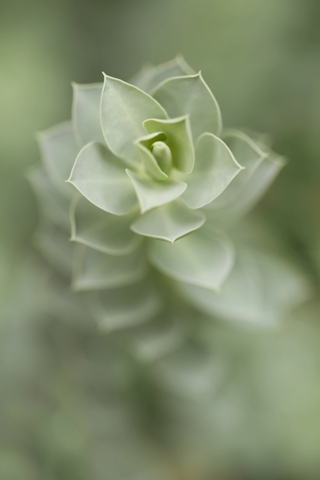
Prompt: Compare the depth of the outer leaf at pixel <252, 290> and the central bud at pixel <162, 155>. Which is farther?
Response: The outer leaf

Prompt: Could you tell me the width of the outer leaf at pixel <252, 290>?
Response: 14 mm

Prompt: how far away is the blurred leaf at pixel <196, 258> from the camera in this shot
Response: 105 mm

